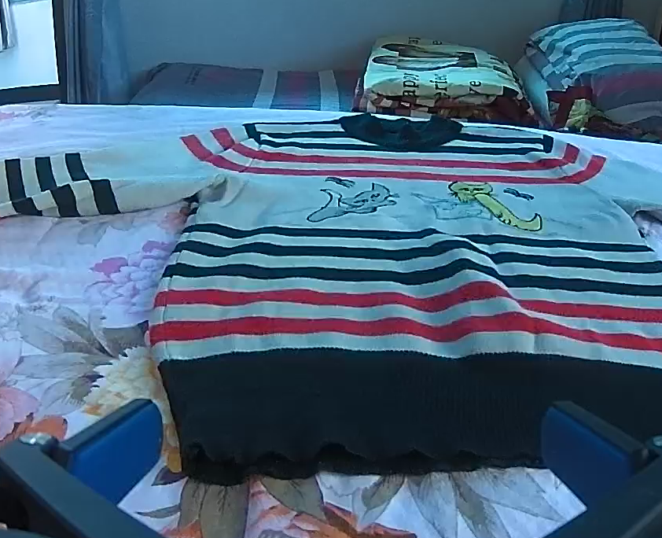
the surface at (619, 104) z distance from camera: 151 cm
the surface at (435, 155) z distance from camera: 69 cm
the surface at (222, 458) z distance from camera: 30 cm
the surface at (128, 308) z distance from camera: 42 cm
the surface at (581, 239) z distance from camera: 52 cm
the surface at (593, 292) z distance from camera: 45 cm
